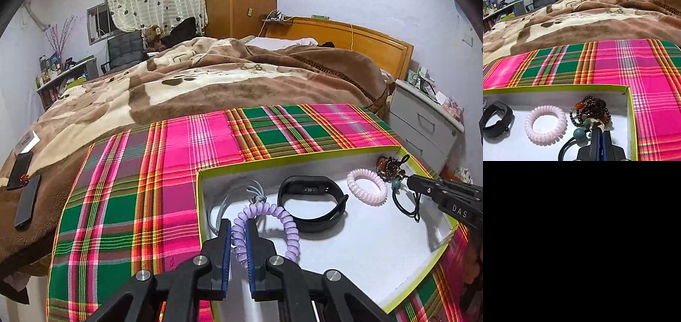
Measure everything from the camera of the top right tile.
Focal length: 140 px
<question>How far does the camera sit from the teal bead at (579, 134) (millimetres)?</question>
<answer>I'd estimate 135 millimetres.</answer>
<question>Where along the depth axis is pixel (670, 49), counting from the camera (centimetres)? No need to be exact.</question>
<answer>That's 25 centimetres.</answer>
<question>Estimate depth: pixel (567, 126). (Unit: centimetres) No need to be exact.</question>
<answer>Somewhere near 15 centimetres.</answer>
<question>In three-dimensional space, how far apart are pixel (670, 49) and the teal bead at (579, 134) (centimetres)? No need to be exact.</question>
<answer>About 25 centimetres, straight-line.</answer>
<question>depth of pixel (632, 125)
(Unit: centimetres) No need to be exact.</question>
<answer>Pixel (632, 125) sits about 11 centimetres away.</answer>
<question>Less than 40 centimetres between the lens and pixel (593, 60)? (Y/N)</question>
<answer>Y</answer>
